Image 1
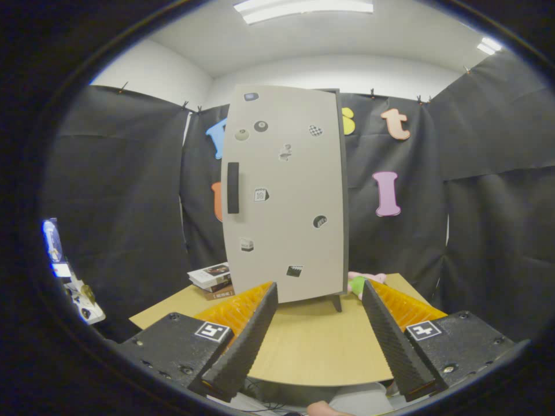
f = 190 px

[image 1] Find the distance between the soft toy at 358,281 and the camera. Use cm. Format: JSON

{"estimate_cm": 67.9}

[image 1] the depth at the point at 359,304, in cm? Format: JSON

{"estimate_cm": 63.5}

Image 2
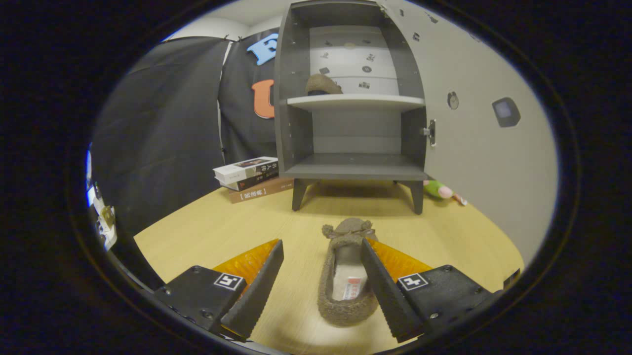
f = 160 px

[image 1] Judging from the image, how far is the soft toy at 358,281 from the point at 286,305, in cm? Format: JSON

{"estimate_cm": 33.3}

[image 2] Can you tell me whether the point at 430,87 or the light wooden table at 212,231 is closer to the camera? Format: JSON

{"estimate": "point at 430,87"}

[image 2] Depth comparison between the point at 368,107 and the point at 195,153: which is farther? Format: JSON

{"estimate": "point at 195,153"}

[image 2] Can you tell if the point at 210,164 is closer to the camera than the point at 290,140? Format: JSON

{"estimate": false}

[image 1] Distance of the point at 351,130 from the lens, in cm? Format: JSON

{"estimate_cm": 97.4}

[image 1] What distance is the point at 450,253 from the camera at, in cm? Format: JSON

{"estimate_cm": 70.2}

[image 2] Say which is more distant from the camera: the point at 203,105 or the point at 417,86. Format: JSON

{"estimate": "point at 203,105"}

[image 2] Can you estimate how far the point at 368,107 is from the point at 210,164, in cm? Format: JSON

{"estimate_cm": 96.8}

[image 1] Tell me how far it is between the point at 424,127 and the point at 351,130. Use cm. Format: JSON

{"estimate_cm": 49.9}

